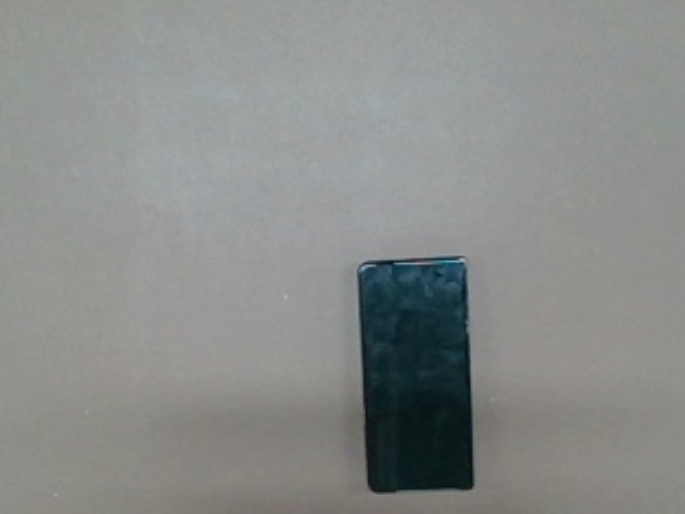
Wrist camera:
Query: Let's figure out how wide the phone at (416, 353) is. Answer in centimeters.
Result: 7.0
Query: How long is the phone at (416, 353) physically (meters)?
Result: 0.153
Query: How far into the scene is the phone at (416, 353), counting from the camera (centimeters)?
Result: 56.1
